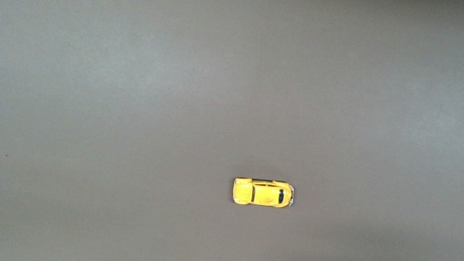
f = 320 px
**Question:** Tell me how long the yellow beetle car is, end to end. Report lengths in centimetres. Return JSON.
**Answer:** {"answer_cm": 10.8}

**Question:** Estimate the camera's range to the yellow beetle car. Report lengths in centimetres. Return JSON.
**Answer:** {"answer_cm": 56.1}

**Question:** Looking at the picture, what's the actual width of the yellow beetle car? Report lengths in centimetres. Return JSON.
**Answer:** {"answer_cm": 4.3}

